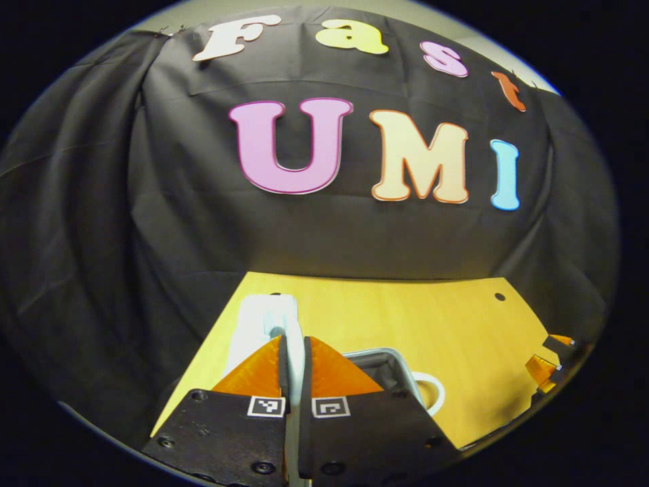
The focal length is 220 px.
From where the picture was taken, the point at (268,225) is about 64.3 cm away.
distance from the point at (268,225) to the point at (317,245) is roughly 16.8 cm
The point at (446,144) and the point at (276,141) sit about 51.1 cm from each other.
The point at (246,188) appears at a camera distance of 58.7 cm.
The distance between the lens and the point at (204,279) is 71.7 cm.
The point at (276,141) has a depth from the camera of 52.2 cm.
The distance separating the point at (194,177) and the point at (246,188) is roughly 18.6 cm.
